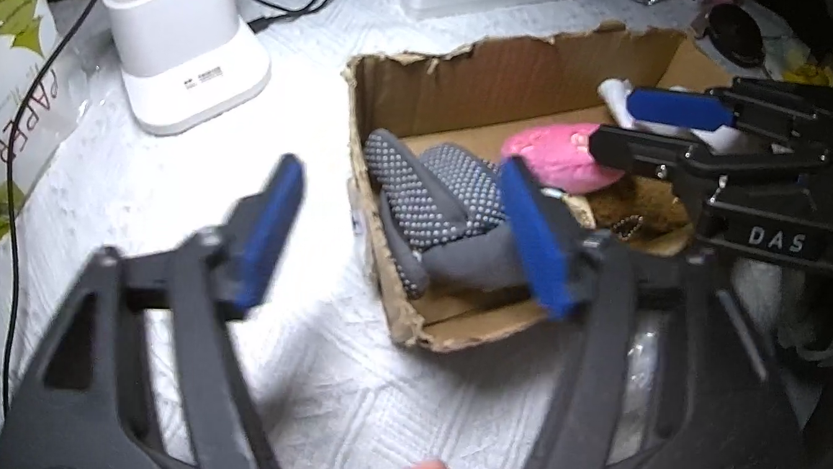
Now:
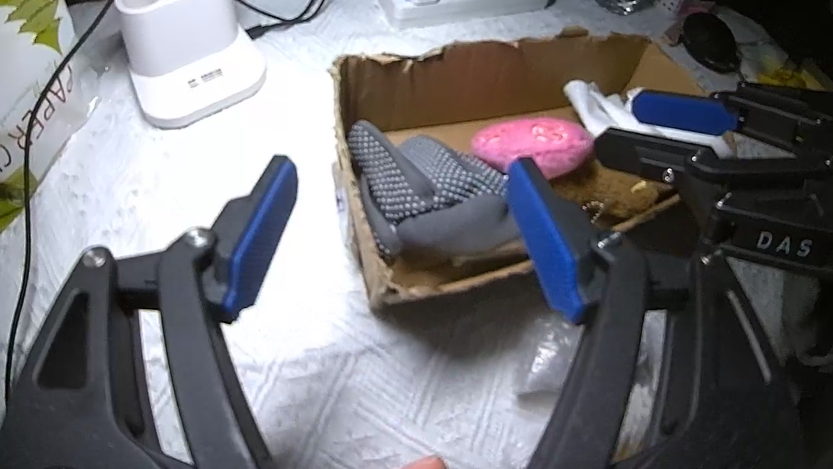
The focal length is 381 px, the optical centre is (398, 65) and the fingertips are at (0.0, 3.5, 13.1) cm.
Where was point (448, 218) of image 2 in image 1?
[482, 246]
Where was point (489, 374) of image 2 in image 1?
[518, 405]
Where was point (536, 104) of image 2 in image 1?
[569, 105]
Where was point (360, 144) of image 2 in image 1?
[379, 157]
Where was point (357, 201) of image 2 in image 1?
[376, 225]
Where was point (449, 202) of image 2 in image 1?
[484, 227]
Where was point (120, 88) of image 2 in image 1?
[112, 90]
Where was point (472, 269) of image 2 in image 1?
[505, 295]
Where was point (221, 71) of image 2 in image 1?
[220, 69]
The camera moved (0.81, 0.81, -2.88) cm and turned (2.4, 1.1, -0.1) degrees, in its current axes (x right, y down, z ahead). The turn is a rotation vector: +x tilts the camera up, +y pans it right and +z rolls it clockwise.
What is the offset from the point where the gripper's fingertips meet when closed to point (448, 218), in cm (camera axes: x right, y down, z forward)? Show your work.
Same point in image 1: (482, 246)
Lens distortion: too large to triangulate
Depth ≈ 16.1 cm
Right of the camera ≈ 2.3 cm
Down from the camera ≈ 6.9 cm
Offset = (right, down, depth) - fingertips = (2.3, 6.9, 16.1) - (0.0, 3.5, 13.1) = (2.3, 3.4, 3.0) cm
Would the fingertips close on that exact spot? no
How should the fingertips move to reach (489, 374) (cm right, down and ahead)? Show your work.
Same point in image 1: (518, 405)
Lens distortion: too large to triangulate
Depth ≈ 14.2 cm
Right of the camera ≈ 4.6 cm
Down from the camera ≈ 15.7 cm
Offset = (right, down, depth) - fingertips = (4.6, 15.7, 14.2) - (0.0, 3.5, 13.1) = (4.6, 12.2, 1.1) cm
Would the fingertips close on that exact spot? no
